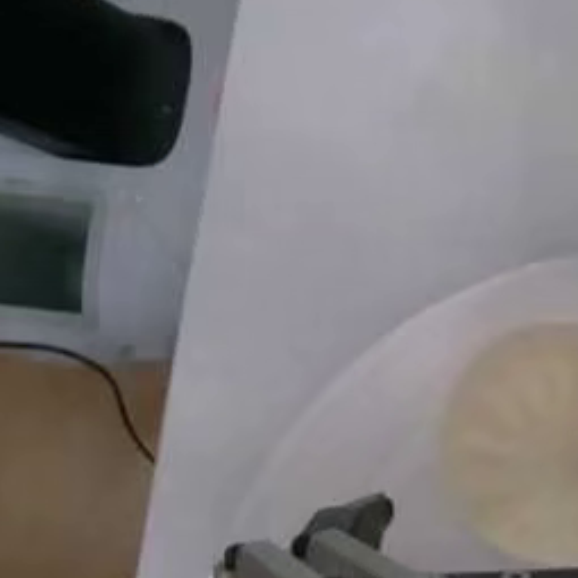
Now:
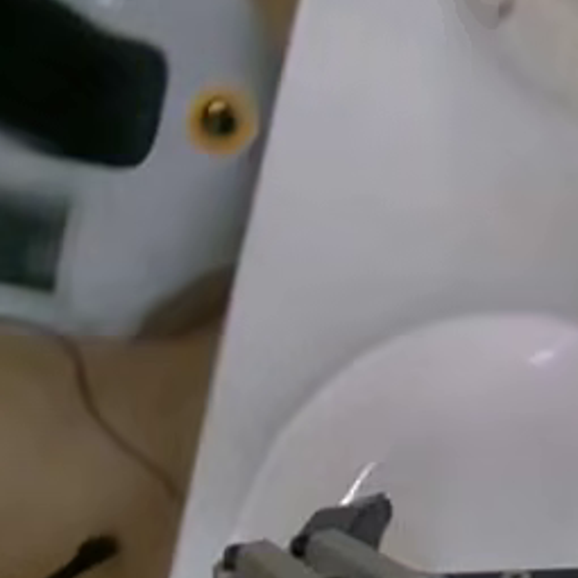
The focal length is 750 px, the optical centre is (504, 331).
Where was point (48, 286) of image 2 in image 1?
[76, 306]
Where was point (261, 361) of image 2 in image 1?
[237, 358]
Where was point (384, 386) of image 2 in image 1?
[423, 385]
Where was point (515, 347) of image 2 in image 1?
out of view
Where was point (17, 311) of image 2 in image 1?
[40, 336]
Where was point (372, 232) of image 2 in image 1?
[396, 152]
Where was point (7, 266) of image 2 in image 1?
[28, 286]
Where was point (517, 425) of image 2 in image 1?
out of view
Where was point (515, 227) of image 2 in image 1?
out of view
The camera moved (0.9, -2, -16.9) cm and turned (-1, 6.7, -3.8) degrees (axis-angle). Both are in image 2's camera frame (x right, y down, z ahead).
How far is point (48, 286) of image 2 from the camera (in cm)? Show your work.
Match in image 1: (76, 306)
Lens distortion: small
Without the rotation = (76, 306) rotated by (1, -6.7, 3.8) degrees = (-46, 257)
Shift in x = -46 − 48 = -94 px
Pixels from centre = -46 − 504 = -550 px
Depth = (focal length × move right − pixels from centre × move ahead) / shift = (750 × 0.9 − (-550) × (-16.9)) / (-94) = (675 − 9295) / (-94) = -8620 / (-94) = 91.7 cm
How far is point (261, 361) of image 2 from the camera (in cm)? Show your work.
Match in image 1: (237, 358)
Lens distortion: small
Without the rotation = (237, 358) rotated by (1, -6.7, 3.8) degrees = (133, 324)
Shift in x = 133 − 261 = -128 px
Pixels from centre = 133 − 504 = -371 px
Depth = (focal length × move right − pixels from centre × move ahead) / shift = (750 × 0.9 − (-371) × (-16.9)) / (-128) = (675 − 6269.9) / (-128) = -5594.9 / (-128) = 43.7 cm
